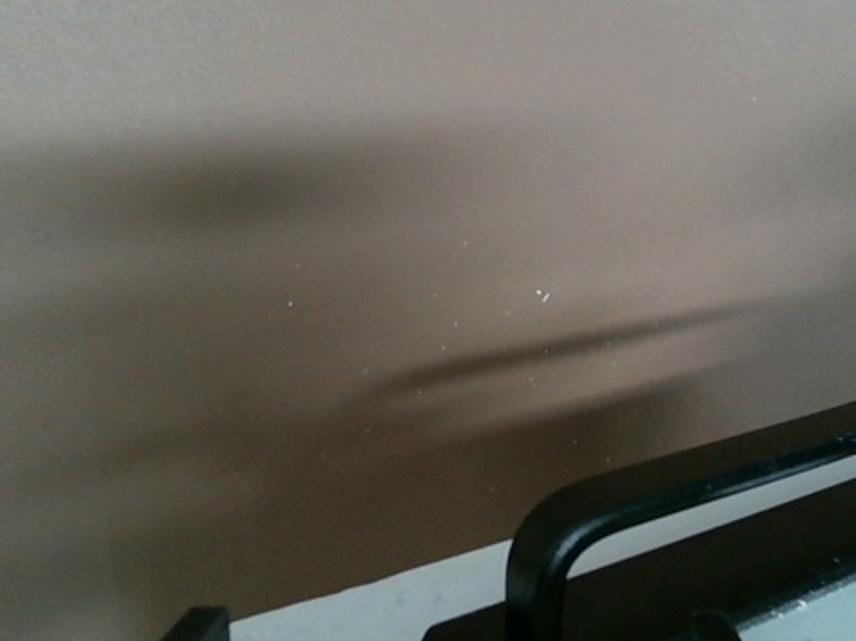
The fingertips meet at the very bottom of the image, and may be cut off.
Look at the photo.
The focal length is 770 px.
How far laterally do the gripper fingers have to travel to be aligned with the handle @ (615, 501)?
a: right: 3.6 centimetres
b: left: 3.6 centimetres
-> a
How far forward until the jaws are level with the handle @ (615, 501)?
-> 1.6 centimetres
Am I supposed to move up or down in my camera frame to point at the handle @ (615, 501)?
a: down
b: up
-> b
